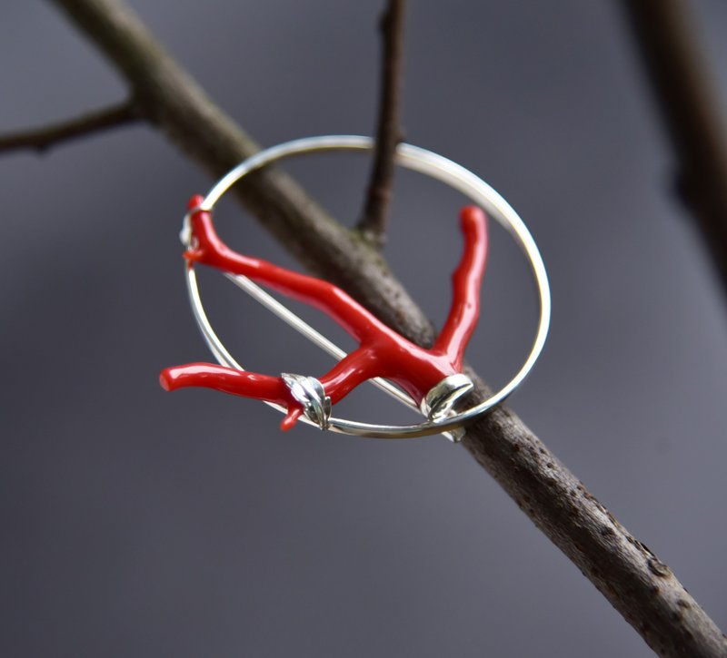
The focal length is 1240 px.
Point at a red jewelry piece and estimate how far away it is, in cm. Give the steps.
Position in the image: (350, 318)
Edge pixels: (162, 372), (475, 320)
Size in pixels = sqrt((475 - 162)^2 + (372 - 320)^2) = 317 px
Physical size: about 3.3 cm
Distance from the camera = focal length * physical size / size in pixels = 1240 * 3.3 / 317 = 12.9 cm
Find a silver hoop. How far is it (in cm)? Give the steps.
Position in the image: (416, 165)
Edge pixels: (201, 203), (544, 342)
Size in pixels = sqrt((544 - 201)^2 + (342 - 203)^2) = 370 px
Physical size: about 4.4 cm
Distance from the camera = focal length * physical size / size in pixels = 1240 * 4.4 / 370 = 14.7 cm
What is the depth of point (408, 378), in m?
0.129
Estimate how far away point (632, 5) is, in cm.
9.1
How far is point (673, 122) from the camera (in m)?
0.091
